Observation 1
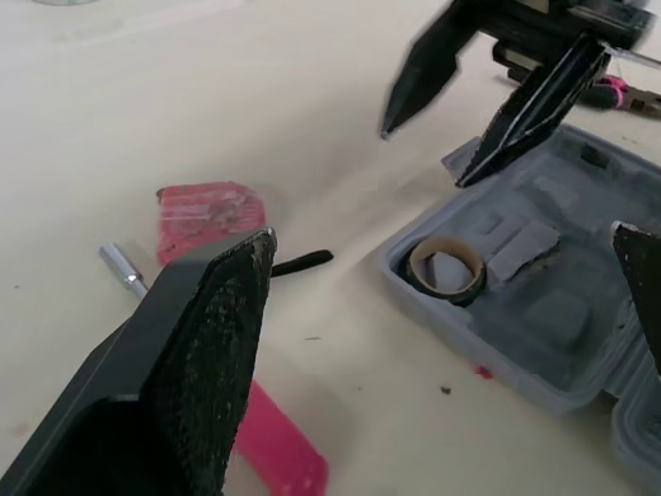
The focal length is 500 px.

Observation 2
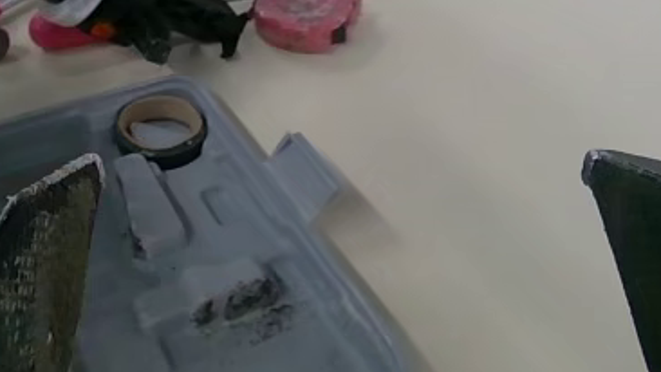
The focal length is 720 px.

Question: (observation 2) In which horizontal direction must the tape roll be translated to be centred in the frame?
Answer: right

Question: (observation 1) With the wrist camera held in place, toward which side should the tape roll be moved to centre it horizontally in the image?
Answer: left

